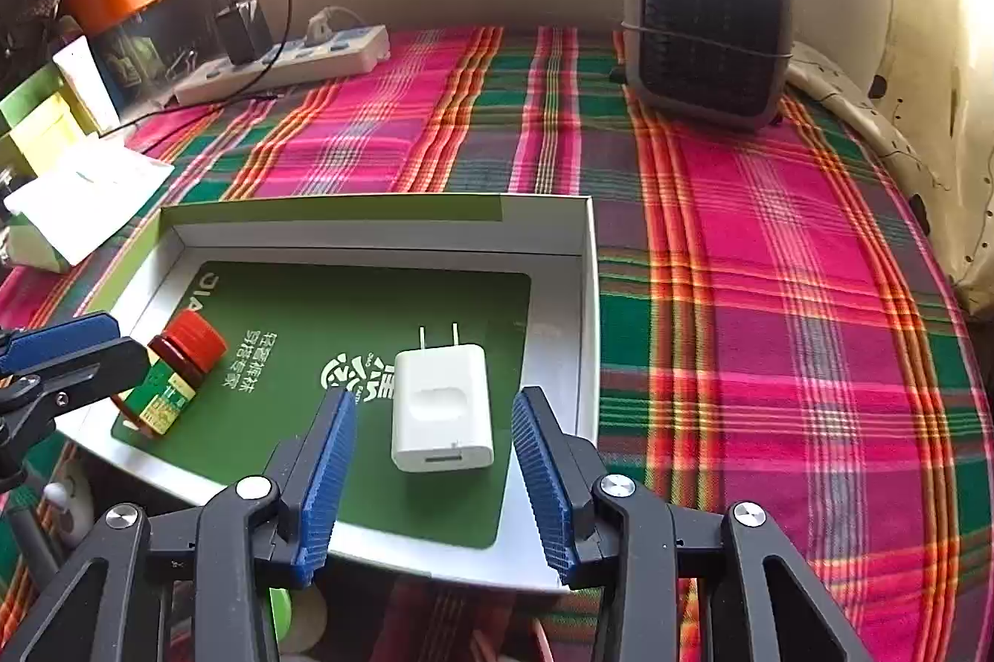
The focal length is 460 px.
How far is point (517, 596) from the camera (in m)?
0.12
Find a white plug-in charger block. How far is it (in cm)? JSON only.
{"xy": [439, 401], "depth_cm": 14.9}
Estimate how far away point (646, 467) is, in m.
0.14
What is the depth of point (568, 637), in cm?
10.8
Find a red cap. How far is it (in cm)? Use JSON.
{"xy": [191, 334], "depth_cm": 18.1}
